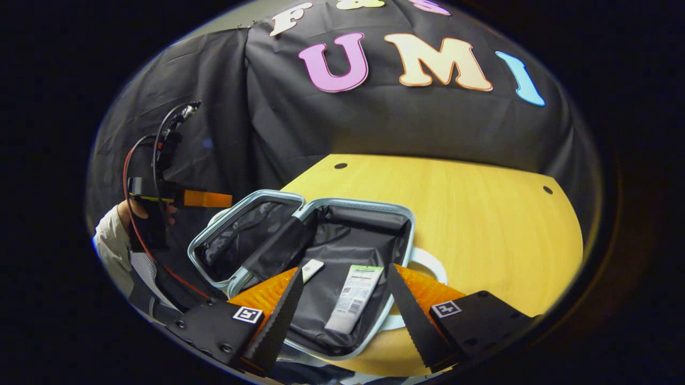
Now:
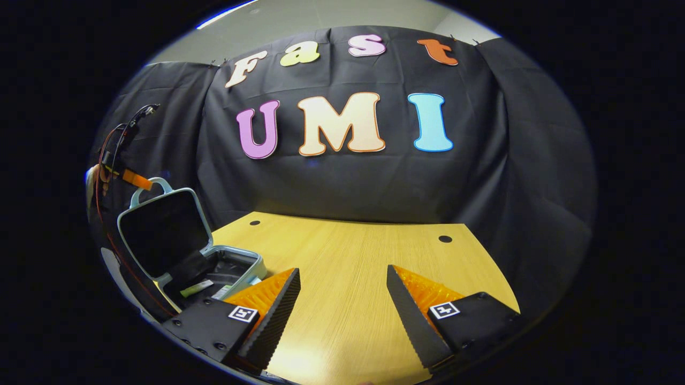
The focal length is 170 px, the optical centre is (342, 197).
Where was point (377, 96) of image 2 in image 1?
[468, 44]
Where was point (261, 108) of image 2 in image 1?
[336, 41]
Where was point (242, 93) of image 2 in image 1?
[298, 35]
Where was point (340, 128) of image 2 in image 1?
[444, 63]
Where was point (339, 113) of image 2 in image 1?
[438, 50]
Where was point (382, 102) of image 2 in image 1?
[476, 51]
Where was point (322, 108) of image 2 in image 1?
[416, 43]
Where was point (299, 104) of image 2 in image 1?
[386, 37]
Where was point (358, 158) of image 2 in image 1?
[467, 94]
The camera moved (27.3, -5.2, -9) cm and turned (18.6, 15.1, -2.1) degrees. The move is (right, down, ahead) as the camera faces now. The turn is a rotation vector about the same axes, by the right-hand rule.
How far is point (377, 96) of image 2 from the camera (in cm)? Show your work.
In image 1: (468, 44)
Lens distortion: too large to triangulate
Estimated depth ≈ 59.9 cm
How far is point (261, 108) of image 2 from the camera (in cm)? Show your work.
In image 1: (336, 41)
Lens distortion: too large to triangulate
Estimated depth ≈ 66.7 cm
